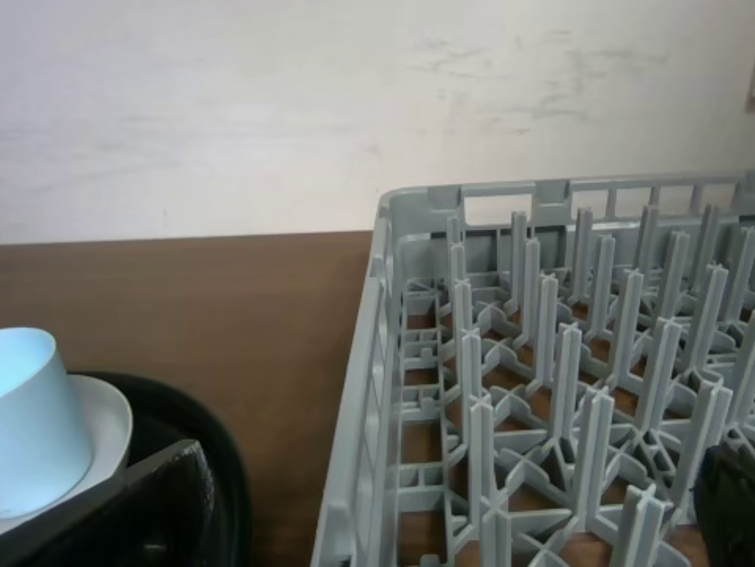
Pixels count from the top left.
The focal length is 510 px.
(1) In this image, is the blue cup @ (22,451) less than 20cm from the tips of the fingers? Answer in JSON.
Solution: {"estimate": false}
